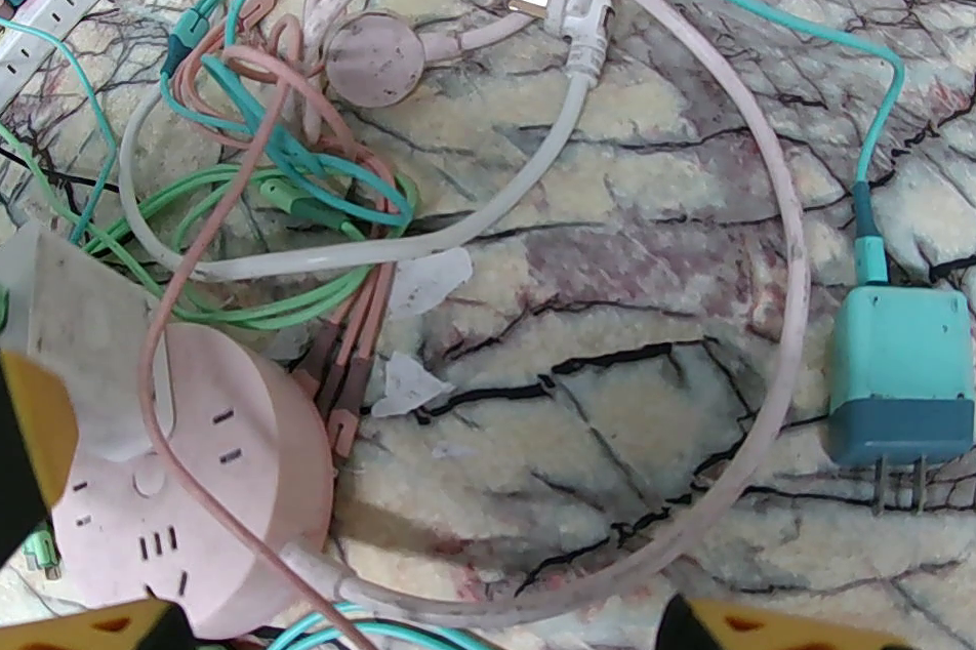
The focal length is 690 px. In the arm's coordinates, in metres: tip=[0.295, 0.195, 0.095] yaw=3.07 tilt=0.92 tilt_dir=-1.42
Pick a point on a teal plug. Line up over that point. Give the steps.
Teal plug: pixel (900, 368)
Where the gripper would land: (542, 562)
Gap right in the picture ≈ 0.103 m
Gap up in the picture ≈ 0.037 m
Picture right, in the arm's axes = (cos(yaw), sin(yaw)) = (cos(3.07), sin(3.07)) = (-0.997, 0.072)
Picture up, in the arm's axes = (-sin(yaw), cos(yaw)) = (-0.072, -0.997)
Move = gap right × picture right + gap up × picture up = 0.103 × (-0.997, 0.072) + 0.037 × (-0.072, -0.997) = (-0.105, -0.029) m
Target = tip + move = (0.295, 0.195) + (-0.105, -0.029) = (0.190, 0.166) m
Length of the move = √((-0.105)² + (-0.029)²) = 0.109 m
Lined up to begin with (within 0.02 m)? 0.109 ≥ 0.02, so no
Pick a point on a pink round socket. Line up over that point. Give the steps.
Pink round socket: pixel (376, 51)
Where the gripper would land: (542, 562)
Gap right in the picture ≈ -0.047 m
Gap up in the picture ≈ 0.173 m
Picture right, in the arm's axes = (cos(yaw), sin(yaw)) = (cos(3.07), sin(3.07)) = (-0.997, 0.072)
Picture up, in the arm's axes = (-sin(yaw), cos(yaw)) = (-0.072, -0.997)
Move = gap right × picture right + gap up × picture up = -0.047 × (-0.997, 0.072) + 0.173 × (-0.072, -0.997) = (0.034, -0.176) m
Target = tip + move = (0.295, 0.195) + (0.034, -0.176) = (0.329, 0.019) m
Length of the move = √(0.034² + (-0.176)²) = 0.179 m
Lined up to begin with (within 0.02 m)? 0.179 ≥ 0.02, so no
